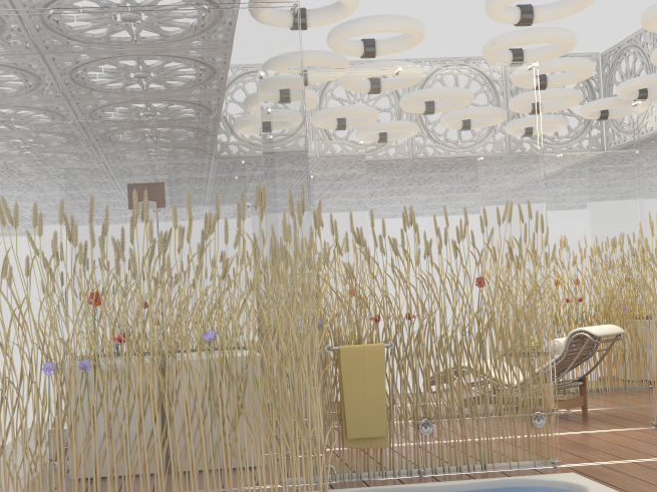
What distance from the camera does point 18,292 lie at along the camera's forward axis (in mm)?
4100

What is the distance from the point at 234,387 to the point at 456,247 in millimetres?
2084

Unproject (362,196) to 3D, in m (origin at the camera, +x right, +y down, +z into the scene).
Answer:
(0.21, -0.31, 5.68)

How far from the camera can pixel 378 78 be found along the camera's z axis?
574cm

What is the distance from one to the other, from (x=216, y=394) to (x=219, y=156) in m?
1.15

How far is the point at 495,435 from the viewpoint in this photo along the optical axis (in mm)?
5697

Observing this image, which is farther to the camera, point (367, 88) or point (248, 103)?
point (367, 88)

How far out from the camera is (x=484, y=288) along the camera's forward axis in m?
5.76

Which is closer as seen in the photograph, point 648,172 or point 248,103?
point 248,103

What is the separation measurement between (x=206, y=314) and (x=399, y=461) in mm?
1995

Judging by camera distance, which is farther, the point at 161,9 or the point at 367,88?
the point at 367,88

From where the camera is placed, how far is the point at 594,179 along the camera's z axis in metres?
9.93

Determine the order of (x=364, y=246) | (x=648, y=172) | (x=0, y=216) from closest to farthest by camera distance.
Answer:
(x=0, y=216), (x=364, y=246), (x=648, y=172)

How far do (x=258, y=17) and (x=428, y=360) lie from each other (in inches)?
96.2

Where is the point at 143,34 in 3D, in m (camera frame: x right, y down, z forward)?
(-0.89, -1.02, 4.28)

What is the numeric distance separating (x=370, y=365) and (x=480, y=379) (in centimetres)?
74

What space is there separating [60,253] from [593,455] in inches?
154

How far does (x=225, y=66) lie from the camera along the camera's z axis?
4331 millimetres

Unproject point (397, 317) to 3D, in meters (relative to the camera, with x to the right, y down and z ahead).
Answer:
(0.43, 0.45, 5.65)

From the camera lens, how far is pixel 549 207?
32.3 ft

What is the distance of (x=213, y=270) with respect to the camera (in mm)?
4251

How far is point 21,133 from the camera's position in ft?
13.6

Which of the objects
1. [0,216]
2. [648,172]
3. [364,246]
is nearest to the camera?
[0,216]
